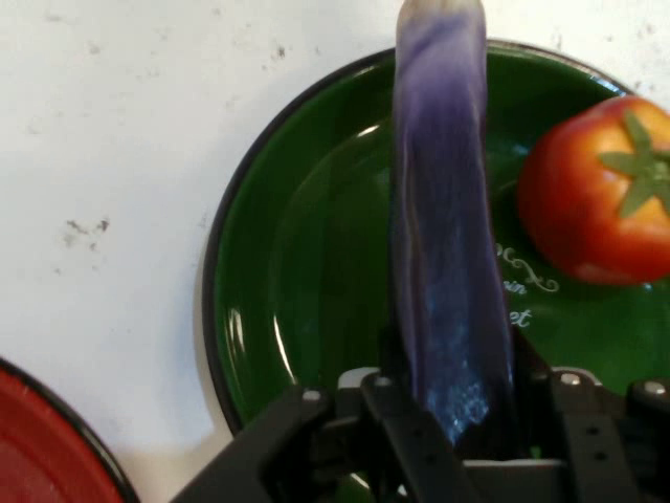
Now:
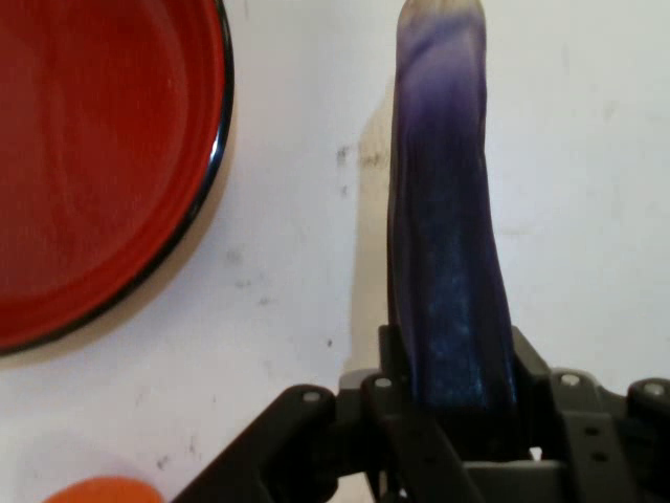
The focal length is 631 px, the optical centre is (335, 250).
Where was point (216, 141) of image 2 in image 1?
out of view
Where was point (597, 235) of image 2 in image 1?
out of view
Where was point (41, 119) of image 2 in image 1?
out of view
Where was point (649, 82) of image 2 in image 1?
out of view
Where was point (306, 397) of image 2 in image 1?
on the gripper
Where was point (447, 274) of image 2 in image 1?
moved
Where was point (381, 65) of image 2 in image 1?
out of view
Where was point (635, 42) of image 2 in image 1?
out of view
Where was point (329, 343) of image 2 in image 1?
out of view
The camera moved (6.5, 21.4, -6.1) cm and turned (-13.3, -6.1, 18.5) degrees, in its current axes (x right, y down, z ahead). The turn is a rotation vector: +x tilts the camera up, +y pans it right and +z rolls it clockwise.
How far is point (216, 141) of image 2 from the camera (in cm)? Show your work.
Same point in image 1: out of view, so can't triangulate
Depth ≈ 27.1 cm
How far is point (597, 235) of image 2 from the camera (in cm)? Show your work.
Same point in image 1: out of view, so can't triangulate
Depth ≈ 29.5 cm
